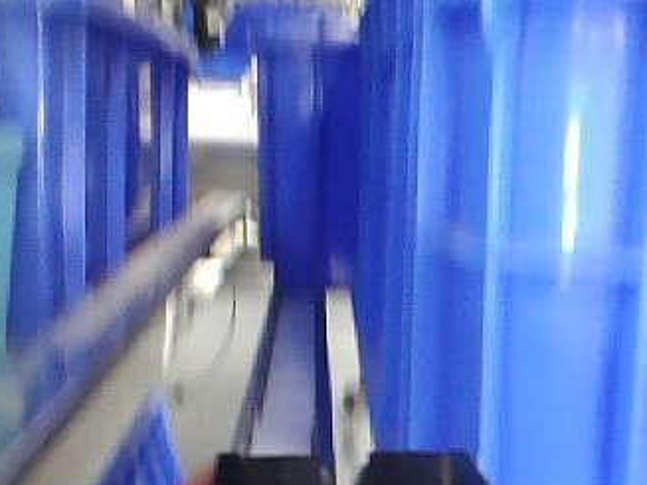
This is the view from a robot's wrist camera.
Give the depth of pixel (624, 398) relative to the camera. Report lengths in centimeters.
about 19.8 centimeters
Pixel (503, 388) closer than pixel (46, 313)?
yes
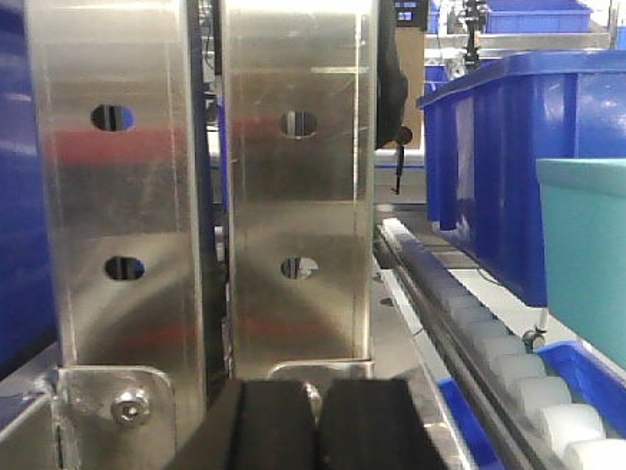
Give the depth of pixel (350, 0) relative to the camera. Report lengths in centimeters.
about 20.9 centimeters
